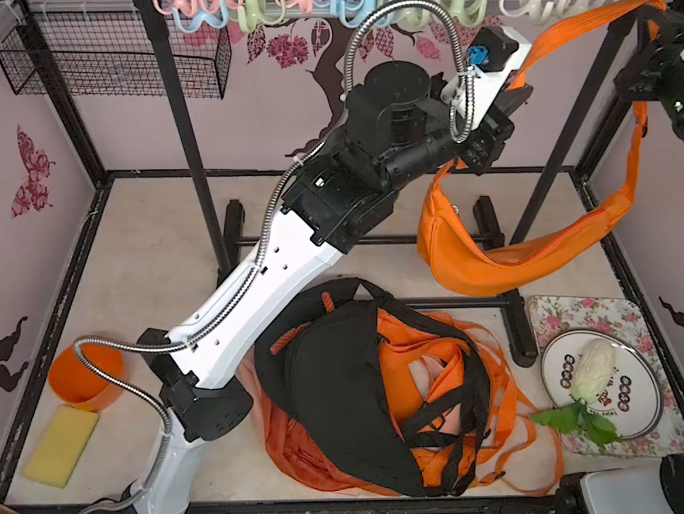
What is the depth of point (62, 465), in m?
0.810
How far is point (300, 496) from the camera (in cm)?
78.2
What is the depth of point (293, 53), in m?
1.044
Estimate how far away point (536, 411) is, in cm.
86.3
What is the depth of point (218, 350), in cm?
46.3
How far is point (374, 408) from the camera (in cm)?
76.6
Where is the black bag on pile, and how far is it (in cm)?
(389, 391), 86.5 cm
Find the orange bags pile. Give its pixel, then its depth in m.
(350, 394), 0.774 m
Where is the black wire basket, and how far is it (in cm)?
(93, 57), 123.5 cm
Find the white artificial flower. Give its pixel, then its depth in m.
(593, 371), 0.866 m
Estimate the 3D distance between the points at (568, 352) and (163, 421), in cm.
71.2
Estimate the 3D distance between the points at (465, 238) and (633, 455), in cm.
50.5
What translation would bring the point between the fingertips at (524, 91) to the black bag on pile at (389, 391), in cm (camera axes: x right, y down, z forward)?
-11.1, 43.1, 30.1
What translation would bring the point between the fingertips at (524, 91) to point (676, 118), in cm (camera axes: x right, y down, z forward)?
9.4, 5.1, -10.7
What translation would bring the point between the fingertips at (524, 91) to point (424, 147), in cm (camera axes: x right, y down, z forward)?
-12.4, 7.2, -7.0
